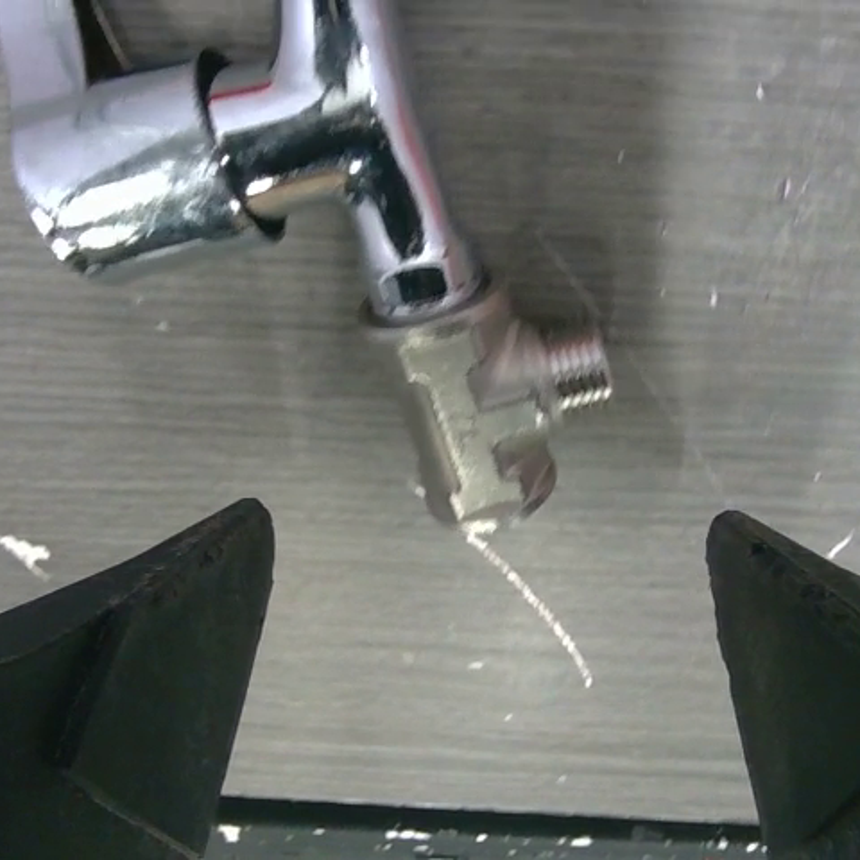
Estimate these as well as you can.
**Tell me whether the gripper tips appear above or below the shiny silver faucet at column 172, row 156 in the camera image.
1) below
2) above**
1

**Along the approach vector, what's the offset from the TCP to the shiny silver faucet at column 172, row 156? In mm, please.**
14 mm.

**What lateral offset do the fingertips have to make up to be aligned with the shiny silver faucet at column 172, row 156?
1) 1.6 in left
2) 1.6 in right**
1

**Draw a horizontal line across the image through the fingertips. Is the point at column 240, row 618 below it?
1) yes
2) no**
1

